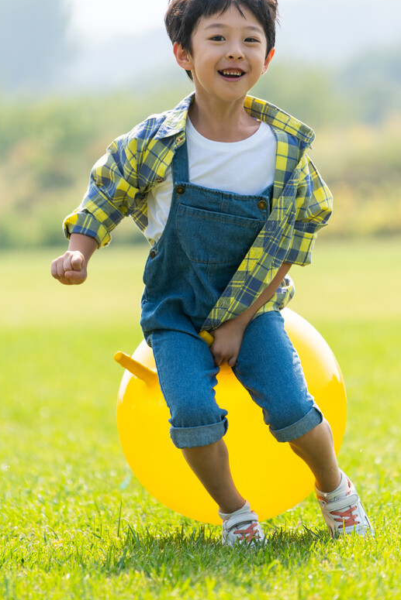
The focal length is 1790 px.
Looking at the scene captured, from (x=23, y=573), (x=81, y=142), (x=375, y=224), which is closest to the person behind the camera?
(x=23, y=573)

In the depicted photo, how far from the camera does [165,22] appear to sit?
5891mm

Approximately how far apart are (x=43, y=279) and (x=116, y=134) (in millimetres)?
27315

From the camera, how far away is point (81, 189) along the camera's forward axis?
6009 cm

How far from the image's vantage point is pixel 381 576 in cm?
482

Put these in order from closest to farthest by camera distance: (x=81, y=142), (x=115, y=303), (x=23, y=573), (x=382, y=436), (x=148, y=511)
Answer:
(x=23, y=573) → (x=148, y=511) → (x=382, y=436) → (x=115, y=303) → (x=81, y=142)

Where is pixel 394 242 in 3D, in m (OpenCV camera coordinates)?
(5.18, -1.53, 47.82)

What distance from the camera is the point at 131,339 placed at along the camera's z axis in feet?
62.7

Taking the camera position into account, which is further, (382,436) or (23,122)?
(23,122)

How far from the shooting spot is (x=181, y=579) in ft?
16.0

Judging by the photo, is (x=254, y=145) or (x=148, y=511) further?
(x=148, y=511)

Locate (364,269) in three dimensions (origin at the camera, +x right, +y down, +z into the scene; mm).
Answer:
(3274, -618, 35654)

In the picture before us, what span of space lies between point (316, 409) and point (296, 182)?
0.76 m

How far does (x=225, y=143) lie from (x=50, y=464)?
3619 mm

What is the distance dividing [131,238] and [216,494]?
153 ft

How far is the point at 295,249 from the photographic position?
19.7 ft

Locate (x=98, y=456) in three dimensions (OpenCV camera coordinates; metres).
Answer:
(-0.54, 0.83, 9.51)

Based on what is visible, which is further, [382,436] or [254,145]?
[382,436]

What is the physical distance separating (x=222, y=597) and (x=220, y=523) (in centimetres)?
166

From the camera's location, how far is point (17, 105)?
69915 mm

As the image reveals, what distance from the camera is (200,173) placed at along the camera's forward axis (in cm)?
571

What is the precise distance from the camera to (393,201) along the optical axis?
52.7 meters

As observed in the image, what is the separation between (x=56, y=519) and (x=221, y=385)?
1070 mm
